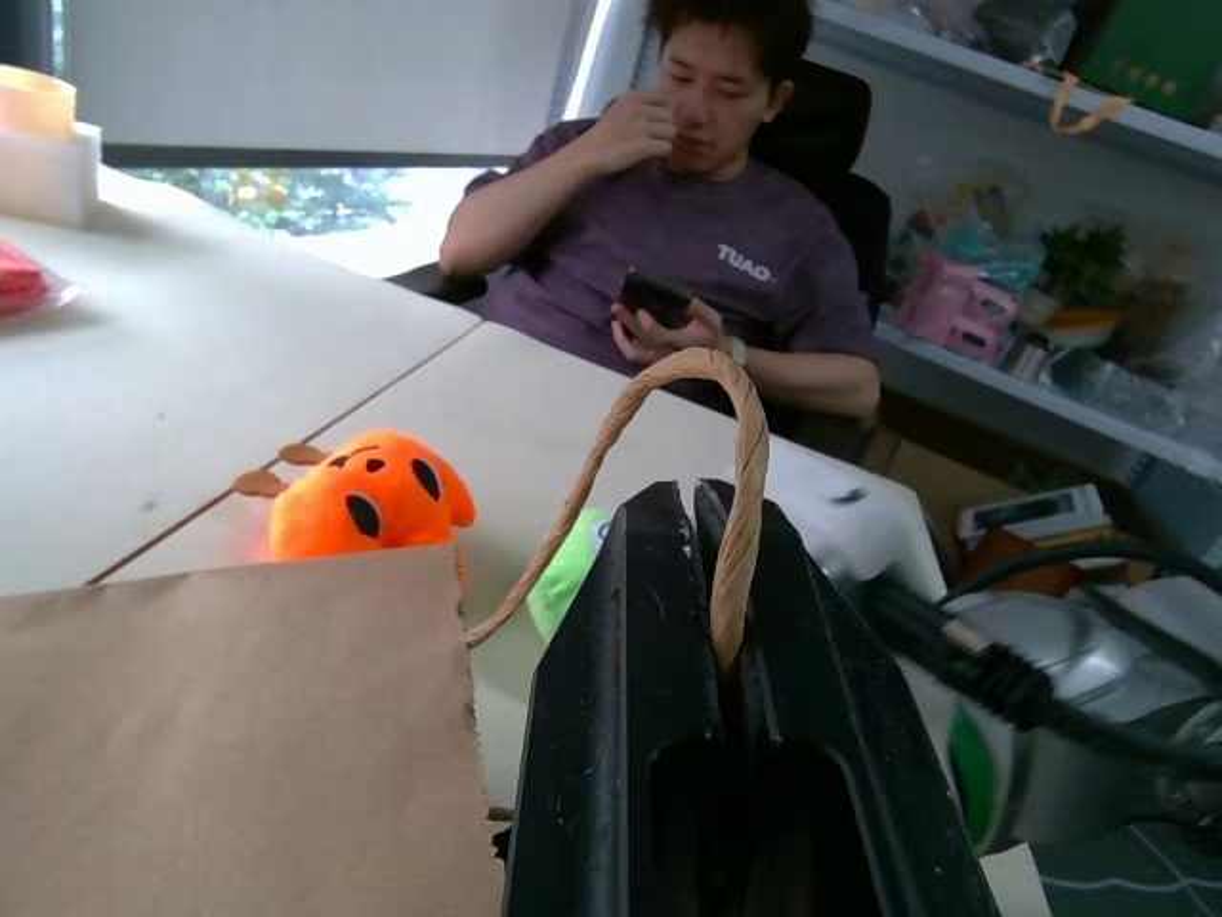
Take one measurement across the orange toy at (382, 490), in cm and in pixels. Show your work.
Actual span ≈ 8.3 cm
Edges: (275, 502), (465, 481)
Span in pixels = √((465 − 275)² + (502 − 481)²) = 191 px
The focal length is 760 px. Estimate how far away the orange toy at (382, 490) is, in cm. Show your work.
Distance = focal length × actual span / span in pixels = 760 × 8.3 / 191 = 33.0 cm
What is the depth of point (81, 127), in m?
0.55
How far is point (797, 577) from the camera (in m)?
0.07
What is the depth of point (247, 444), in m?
0.39
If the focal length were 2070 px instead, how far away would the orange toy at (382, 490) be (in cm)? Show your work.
Distance = focal length × actual span / span in pixels = 2070 × 8.3 / 191 = 90.0 cm
